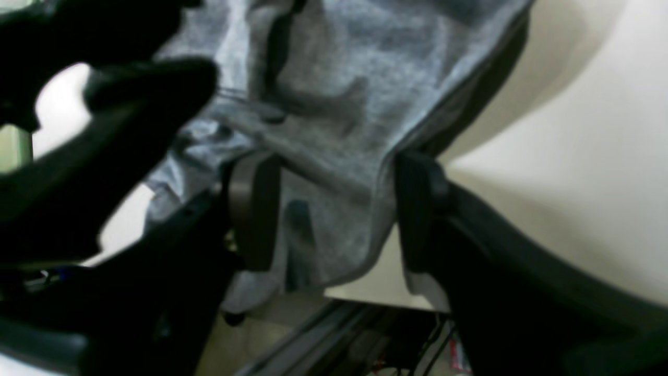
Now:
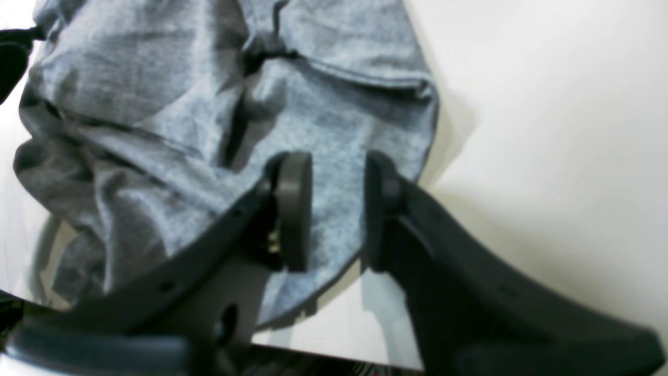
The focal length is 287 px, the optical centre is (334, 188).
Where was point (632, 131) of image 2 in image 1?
out of view
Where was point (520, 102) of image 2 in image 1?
out of view
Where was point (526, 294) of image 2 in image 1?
on the gripper
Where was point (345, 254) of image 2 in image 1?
hidden
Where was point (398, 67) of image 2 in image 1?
out of view
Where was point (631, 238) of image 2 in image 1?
out of view
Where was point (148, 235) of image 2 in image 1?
hidden
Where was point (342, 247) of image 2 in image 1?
hidden
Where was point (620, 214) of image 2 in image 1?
out of view
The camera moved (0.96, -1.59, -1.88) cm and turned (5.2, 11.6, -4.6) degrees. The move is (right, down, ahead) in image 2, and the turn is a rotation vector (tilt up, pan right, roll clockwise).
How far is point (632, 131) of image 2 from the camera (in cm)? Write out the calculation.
Same point in image 1: out of view, so can't triangulate
Depth ≈ 10.7 cm
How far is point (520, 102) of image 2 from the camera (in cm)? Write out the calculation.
Same point in image 1: out of view, so can't triangulate
Depth ≈ 12.1 cm
